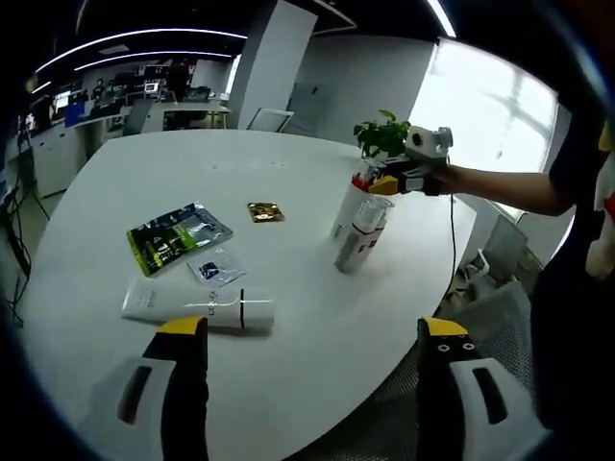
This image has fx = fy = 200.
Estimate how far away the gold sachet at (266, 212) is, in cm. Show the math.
True span ~ 6.5 cm
Endpoints: (250, 212), (282, 212)
Apparent span = 282 - 250 = 32 px
Depth = focal length * true span / apparent span = 200 * 6.5 / 32 = 40.6 cm
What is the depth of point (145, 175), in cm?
38.0
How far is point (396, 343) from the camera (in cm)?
23.2
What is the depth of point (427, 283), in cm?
36.0
